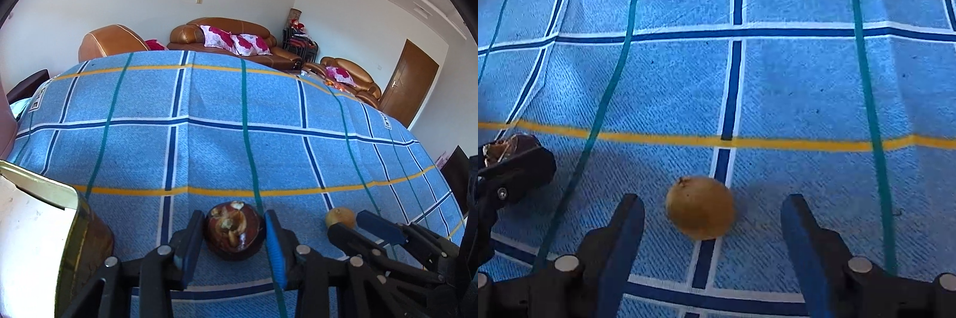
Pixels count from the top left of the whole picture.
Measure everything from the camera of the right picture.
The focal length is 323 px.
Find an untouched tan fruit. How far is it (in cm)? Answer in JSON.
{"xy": [700, 207], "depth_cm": 12.0}
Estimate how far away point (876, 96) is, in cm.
16.4
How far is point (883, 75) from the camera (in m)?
0.17
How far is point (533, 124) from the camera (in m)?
0.19
